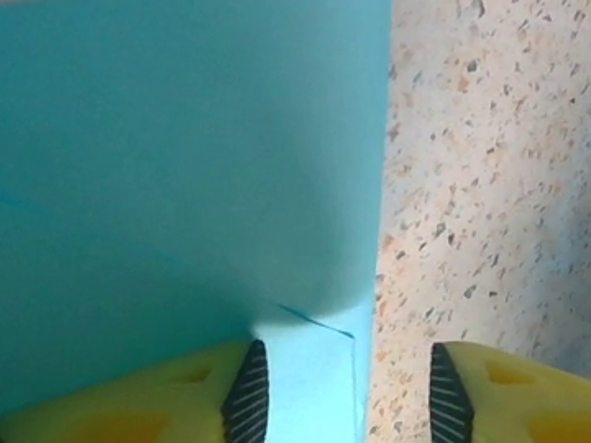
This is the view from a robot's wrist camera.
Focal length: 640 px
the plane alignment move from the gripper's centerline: Left 23 millimeters and up 38 millimeters
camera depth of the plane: 70 millimeters
